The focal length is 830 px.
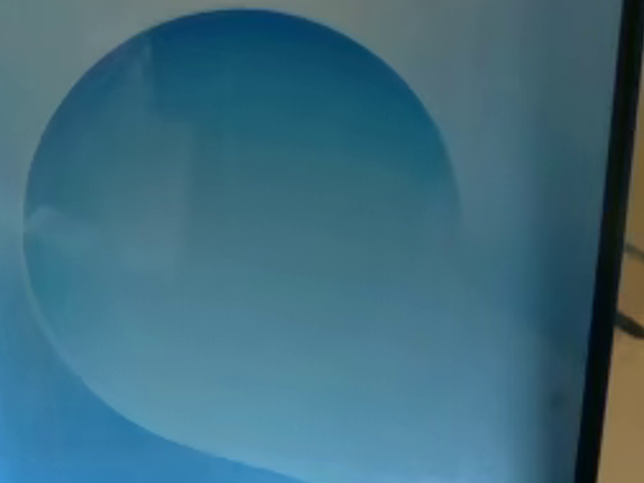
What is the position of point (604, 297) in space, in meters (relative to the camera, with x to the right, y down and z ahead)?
(0.029, 0.006, 0.087)

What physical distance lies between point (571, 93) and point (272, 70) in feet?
0.094

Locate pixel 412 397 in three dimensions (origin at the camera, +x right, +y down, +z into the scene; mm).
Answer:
(9, 16, 87)

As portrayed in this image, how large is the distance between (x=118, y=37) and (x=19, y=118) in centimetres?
1.2

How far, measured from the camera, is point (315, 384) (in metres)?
0.086

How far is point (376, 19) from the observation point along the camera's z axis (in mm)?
79

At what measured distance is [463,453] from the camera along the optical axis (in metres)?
0.089

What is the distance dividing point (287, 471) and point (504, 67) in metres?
0.047

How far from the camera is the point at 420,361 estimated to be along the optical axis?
3.41 inches

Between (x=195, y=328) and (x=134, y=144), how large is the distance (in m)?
0.020

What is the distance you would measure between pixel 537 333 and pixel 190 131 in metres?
0.041

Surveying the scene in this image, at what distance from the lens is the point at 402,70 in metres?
0.080

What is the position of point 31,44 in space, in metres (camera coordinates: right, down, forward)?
(-0.027, -0.019, 0.077)

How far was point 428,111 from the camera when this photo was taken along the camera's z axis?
3.19 inches

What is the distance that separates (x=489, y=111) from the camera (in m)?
0.081

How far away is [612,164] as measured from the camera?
8.4cm

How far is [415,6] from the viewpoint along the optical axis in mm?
79
